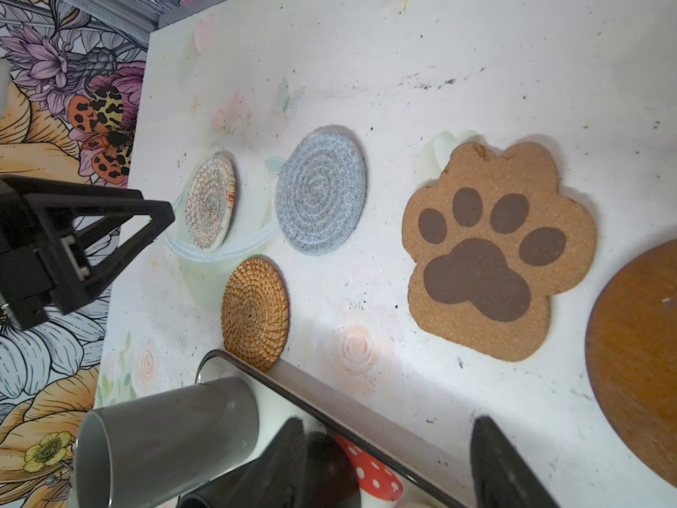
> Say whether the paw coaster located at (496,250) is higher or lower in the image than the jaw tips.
higher
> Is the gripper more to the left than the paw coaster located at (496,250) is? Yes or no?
yes
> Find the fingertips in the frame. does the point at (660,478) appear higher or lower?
lower
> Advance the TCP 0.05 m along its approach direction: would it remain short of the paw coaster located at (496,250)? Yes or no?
yes
